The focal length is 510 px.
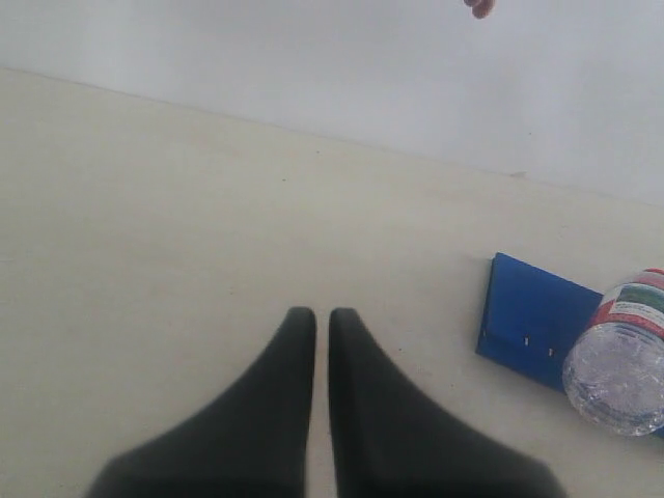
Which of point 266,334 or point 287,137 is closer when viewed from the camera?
point 266,334

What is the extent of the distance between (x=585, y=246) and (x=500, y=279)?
0.188m

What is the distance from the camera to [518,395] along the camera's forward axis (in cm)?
37.5

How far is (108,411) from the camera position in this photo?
0.946 feet

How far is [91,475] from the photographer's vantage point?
258 mm

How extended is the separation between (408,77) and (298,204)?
217 mm

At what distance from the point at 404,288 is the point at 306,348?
0.358m

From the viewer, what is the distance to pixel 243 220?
46.6 centimetres

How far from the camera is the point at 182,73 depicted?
0.584 m

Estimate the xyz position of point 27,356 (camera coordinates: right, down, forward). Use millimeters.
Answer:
(-178, 77, 304)

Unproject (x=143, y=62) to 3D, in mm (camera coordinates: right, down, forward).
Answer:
(-208, -182, 575)

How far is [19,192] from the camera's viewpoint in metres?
0.421

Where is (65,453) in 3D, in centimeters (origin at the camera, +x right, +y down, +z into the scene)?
(-13.5, 11.7, 26.4)

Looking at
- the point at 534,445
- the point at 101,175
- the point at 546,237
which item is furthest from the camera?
the point at 546,237

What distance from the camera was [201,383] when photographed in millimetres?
317

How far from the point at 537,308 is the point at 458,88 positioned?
29.3 centimetres

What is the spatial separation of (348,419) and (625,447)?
0.375 metres

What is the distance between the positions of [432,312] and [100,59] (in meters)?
0.449

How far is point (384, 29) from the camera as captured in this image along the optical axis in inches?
22.31

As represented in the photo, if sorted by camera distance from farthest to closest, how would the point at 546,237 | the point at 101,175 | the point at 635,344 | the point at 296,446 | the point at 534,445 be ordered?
1. the point at 546,237
2. the point at 101,175
3. the point at 534,445
4. the point at 635,344
5. the point at 296,446

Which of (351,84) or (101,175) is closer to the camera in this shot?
(101,175)

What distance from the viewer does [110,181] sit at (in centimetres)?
46.3
